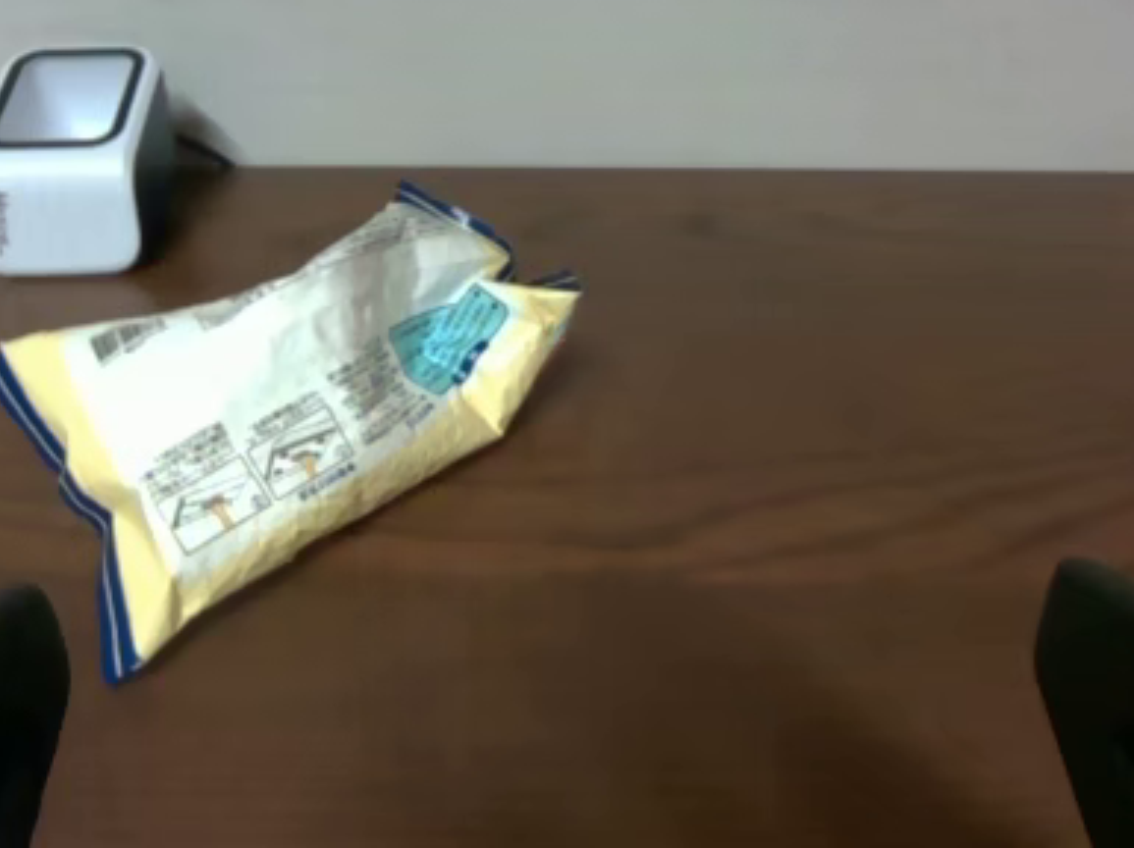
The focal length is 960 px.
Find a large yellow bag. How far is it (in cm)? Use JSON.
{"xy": [231, 419], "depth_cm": 31.7}
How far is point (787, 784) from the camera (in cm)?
25.2
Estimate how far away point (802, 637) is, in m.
0.293
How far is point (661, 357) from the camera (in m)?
0.424
